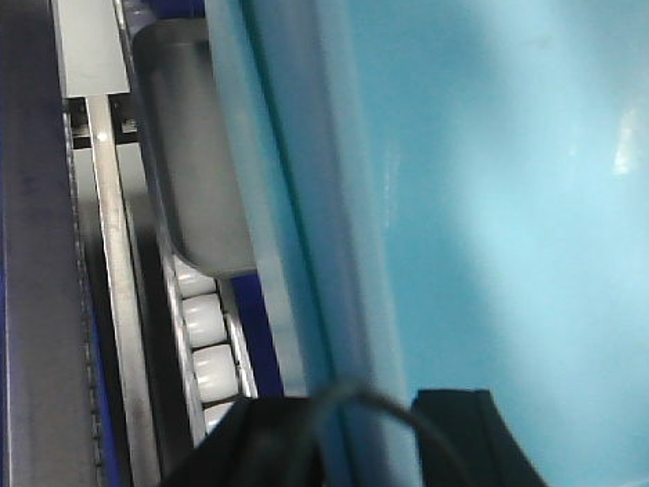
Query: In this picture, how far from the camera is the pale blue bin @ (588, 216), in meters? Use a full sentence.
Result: The z-distance from the camera to the pale blue bin @ (588, 216) is 0.205 m.
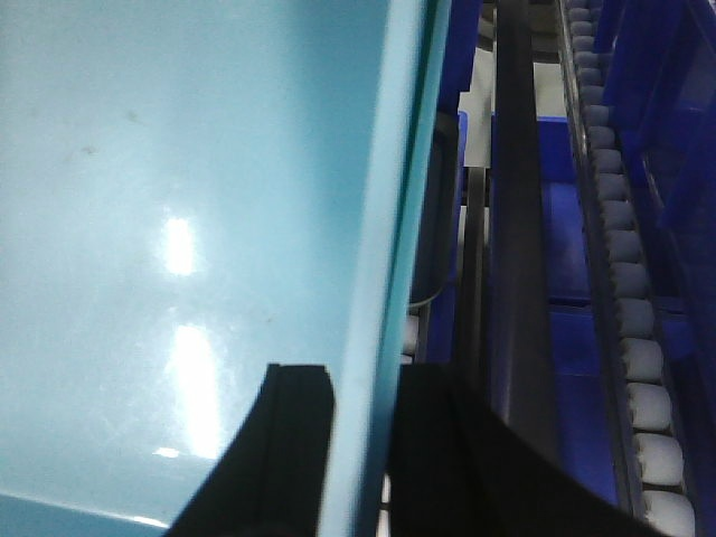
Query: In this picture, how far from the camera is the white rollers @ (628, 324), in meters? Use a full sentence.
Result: The z-distance from the camera to the white rollers @ (628, 324) is 0.406 m.
